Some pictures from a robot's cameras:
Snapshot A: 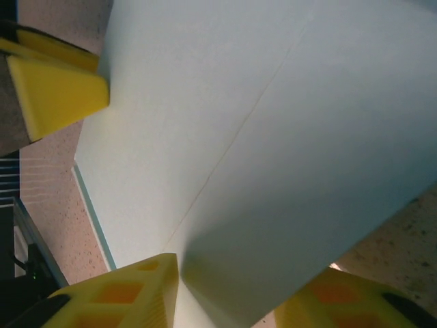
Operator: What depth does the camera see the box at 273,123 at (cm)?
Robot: 7.1 cm
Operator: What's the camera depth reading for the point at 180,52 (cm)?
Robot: 9.5 cm
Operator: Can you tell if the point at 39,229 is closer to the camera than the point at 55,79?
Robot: no
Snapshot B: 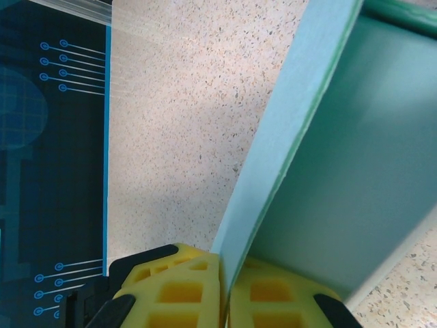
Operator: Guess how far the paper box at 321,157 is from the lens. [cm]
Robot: 7.3 cm
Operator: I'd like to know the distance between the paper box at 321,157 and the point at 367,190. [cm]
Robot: 1.5 cm
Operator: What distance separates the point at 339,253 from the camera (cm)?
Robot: 8.1 cm
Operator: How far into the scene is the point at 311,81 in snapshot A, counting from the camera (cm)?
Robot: 6.3 cm
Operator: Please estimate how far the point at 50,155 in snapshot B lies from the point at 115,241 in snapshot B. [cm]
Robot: 26.7 cm
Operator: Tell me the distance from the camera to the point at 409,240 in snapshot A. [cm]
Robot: 8.1 cm
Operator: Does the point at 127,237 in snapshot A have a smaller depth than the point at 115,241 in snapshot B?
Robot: yes
